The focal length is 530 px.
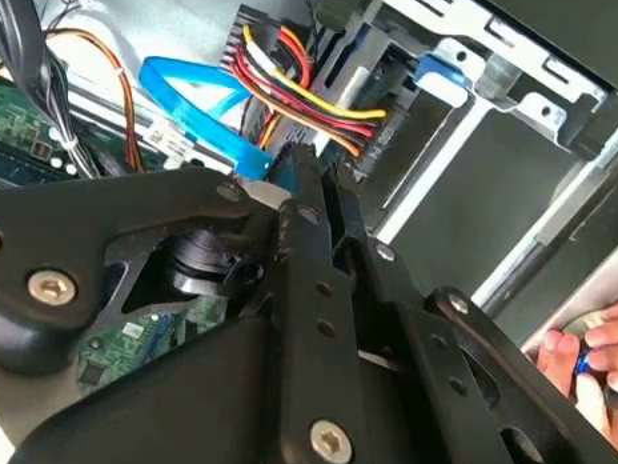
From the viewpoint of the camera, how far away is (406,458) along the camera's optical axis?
76mm

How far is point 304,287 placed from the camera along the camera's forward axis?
0.089 metres

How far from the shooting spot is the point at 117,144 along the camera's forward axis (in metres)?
0.311

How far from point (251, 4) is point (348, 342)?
25.7 centimetres

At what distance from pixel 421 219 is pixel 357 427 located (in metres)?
0.236

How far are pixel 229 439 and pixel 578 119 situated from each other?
0.504 feet

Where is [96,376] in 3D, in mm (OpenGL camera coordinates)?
(-162, -110, -396)

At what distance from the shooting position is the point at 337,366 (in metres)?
0.076

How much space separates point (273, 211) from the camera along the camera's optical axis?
4.77 inches

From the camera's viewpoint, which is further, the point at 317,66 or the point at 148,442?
the point at 317,66

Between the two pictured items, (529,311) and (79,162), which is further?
(79,162)

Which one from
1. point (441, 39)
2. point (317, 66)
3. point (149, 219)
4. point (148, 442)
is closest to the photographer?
point (148, 442)

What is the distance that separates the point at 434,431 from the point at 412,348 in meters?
0.017

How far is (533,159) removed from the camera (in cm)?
21.3

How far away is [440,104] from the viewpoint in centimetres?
17.5

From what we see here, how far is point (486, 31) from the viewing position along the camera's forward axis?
0.148 m

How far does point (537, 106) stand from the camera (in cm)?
17.3

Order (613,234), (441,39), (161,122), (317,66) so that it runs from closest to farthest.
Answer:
1. (441,39)
2. (613,234)
3. (317,66)
4. (161,122)

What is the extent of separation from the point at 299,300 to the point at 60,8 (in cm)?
26.3

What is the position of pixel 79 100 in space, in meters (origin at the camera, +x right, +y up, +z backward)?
(-0.134, 0.077, -0.299)

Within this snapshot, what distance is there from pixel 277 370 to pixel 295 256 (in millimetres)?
28

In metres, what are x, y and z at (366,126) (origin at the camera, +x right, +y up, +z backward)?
(0.019, 0.034, -0.171)

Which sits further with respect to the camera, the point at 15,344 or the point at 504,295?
the point at 504,295
